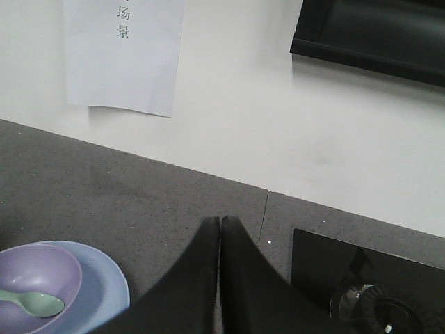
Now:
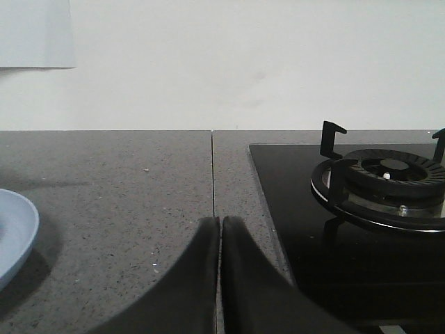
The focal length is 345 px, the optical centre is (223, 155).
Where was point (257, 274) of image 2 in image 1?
on the gripper
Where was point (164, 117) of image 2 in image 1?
[231, 170]
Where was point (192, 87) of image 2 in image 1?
[261, 154]
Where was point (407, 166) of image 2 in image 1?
[410, 322]
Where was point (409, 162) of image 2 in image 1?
[414, 316]
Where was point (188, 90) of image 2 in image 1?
[256, 156]
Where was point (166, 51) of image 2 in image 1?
[246, 123]
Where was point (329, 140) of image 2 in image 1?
[359, 260]
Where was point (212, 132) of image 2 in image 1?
[268, 193]
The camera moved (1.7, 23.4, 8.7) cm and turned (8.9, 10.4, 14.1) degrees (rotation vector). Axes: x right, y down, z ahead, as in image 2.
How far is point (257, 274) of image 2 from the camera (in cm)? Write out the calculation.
Same point in image 1: it moves with the camera, so can't triangulate
Depth ≈ 8.1 cm
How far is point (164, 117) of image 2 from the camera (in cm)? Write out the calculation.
Same point in image 1: (231, 170)
Lens distortion: small
Without the rotation = (231, 170) rotated by (-8.9, -10.4, -14.1) degrees = (178, 230)
Parallax in y = 230 - 117 = 113 px
Pixels from centre = 230 - 155 = 75 px
Depth = (focal length × move down - pixels from centre × move ahead) / parallax = (345 × 23.4 - 75 × 8.7) / 113 = (8073 - 652.5) / 113 = 7420.5 / 113 = 65.7 cm
